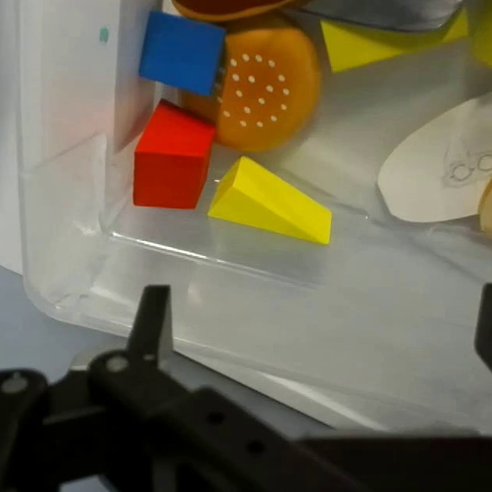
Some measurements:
1. Before the grasp: does the blue block at 184,53 fit within a 2.6 centimetres grip aperture? Write 1 for yes and 0 for no.
0
2. Not the pixel distance, the real one: how far is the orange seeded bun at 268,95 from the red block at 171,157 (cm)? No need to be exact.
5 centimetres
3. Let's figure out how wide the yellow wedge is. Give it in cm. No need to be exact.
3 centimetres
